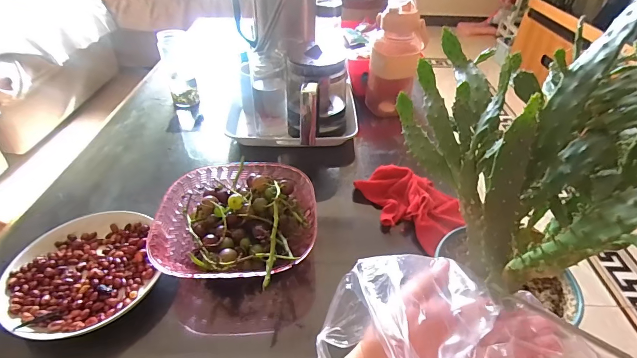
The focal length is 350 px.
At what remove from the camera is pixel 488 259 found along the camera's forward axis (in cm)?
27.7

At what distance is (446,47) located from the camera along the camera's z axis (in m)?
0.362

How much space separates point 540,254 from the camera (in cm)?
27.2

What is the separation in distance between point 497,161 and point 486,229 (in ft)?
0.178

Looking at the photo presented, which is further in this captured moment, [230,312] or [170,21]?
[170,21]

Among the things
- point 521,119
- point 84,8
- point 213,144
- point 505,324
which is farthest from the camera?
point 84,8

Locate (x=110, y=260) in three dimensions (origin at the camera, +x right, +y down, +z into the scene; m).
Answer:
(-0.300, 0.118, 0.507)

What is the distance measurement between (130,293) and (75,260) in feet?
0.388

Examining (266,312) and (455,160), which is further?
(266,312)

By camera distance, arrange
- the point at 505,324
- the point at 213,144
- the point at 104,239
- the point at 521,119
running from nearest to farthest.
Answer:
the point at 521,119
the point at 505,324
the point at 104,239
the point at 213,144

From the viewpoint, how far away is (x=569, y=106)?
0.232m

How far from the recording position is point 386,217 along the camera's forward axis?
582mm

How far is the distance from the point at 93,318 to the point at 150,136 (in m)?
0.495

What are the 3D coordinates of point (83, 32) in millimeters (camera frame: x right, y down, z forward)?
(-1092, -683, 1635)

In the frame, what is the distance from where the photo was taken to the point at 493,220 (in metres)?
0.261

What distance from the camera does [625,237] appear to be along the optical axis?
223mm

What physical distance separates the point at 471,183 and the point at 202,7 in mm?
1965

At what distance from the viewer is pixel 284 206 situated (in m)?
0.507

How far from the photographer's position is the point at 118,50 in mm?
1871

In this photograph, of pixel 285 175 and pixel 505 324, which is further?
pixel 285 175

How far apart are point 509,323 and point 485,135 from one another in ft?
0.494

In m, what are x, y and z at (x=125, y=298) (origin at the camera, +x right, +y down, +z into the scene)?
(-0.253, 0.157, 0.461)

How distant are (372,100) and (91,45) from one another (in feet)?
4.978
